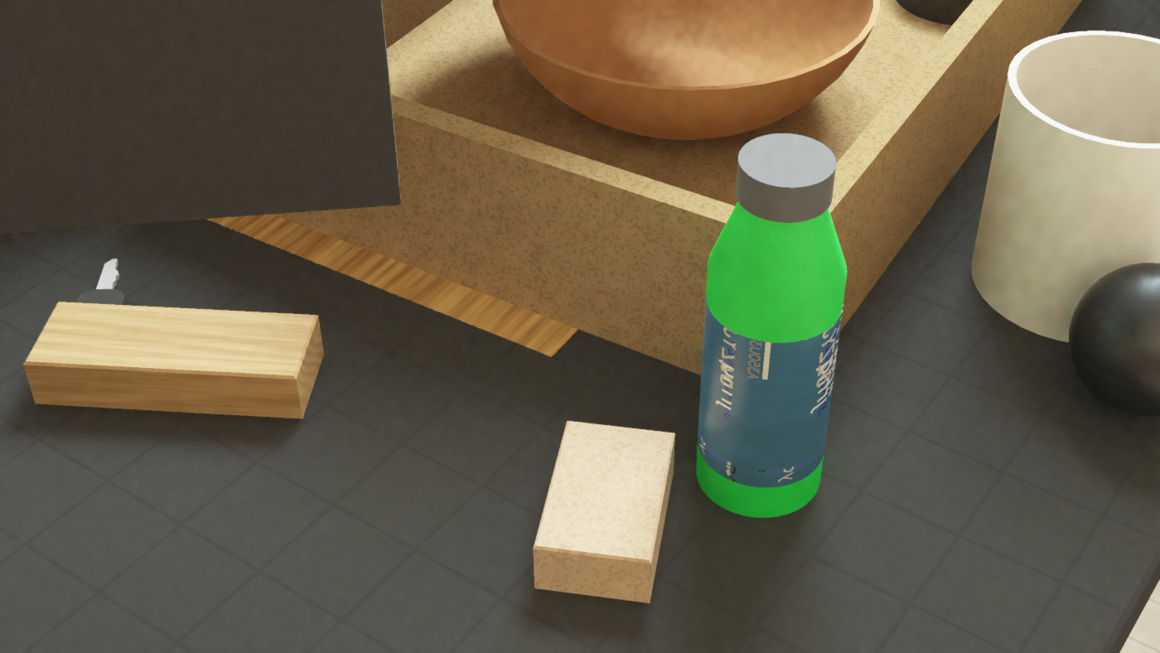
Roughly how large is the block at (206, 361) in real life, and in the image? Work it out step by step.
True size ≈ 10.8 cm
Endpoints: (30, 352), (319, 367)
Size in pixels = √((319 − 30)² + (367 − 352)²) = 289 px
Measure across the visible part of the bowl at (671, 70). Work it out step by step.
True size ≈ 14.0 cm
Endpoints: (528, 70), (844, 70)
Size in pixels = 844 − 528 = 316 px
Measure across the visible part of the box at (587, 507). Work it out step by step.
True size ≈ 4.1 cm
Endpoints: (546, 500), (664, 521)
Size in pixels = √((664 − 546)² + (521 − 500)²) = 120 px
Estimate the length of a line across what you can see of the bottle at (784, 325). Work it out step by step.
True size ≈ 4.4 cm
Endpoints: (704, 320), (839, 329)
Size in pixels = √((839 − 704)² + (329 − 320)²) = 135 px
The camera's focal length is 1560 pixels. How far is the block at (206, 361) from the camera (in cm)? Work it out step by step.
Depth = focal length × true size ÷ size in pixels = 1560 × 10.8 ÷ 289 = 58.3 cm
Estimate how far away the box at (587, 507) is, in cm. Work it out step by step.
Depth = focal length × true size ÷ size in pixels = 1560 × 4.1 ÷ 120 = 53.3 cm
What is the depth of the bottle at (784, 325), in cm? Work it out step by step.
Depth = focal length × true size ÷ size in pixels = 1560 × 4.4 ÷ 135 = 50.8 cm
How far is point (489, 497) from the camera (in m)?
0.557
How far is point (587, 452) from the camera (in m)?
0.544
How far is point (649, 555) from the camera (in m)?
0.507
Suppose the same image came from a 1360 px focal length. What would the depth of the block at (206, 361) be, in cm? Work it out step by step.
Depth = focal length × true size ÷ size in pixels = 1360 × 10.8 ÷ 289 = 50.8 cm
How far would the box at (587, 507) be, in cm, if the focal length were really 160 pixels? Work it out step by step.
Depth = focal length × true size ÷ size in pixels = 160 × 4.1 ÷ 120 = 5.5 cm
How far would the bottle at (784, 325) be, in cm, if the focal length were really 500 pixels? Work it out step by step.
Depth = focal length × true size ÷ size in pixels = 500 × 4.4 ÷ 135 = 16.3 cm
